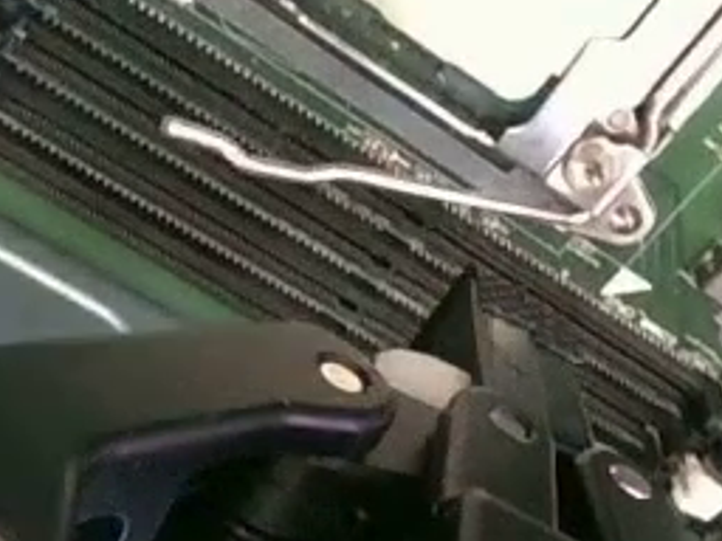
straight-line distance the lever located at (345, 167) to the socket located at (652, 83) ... 5.2cm.
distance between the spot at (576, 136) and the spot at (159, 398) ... 10.2cm.
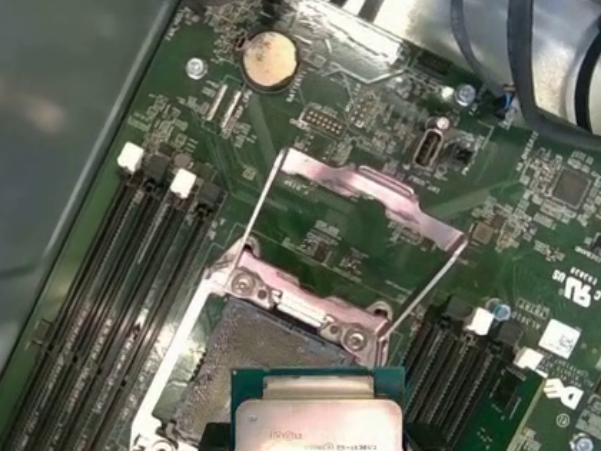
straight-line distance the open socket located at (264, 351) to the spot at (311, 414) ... 7.1cm.
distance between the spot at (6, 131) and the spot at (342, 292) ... 12.9cm.
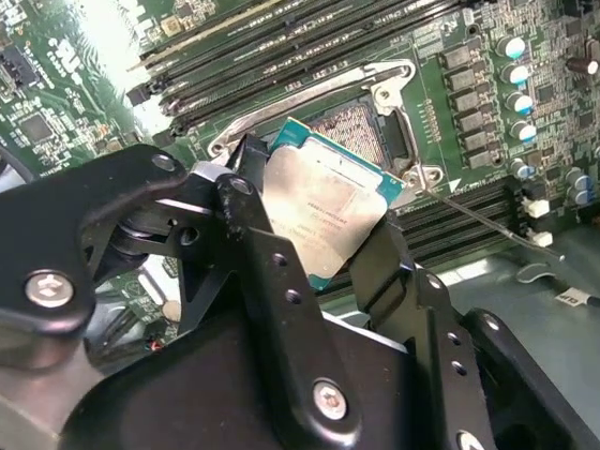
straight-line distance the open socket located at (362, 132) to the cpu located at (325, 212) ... 7.3cm.
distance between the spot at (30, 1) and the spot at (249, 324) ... 17.6cm.
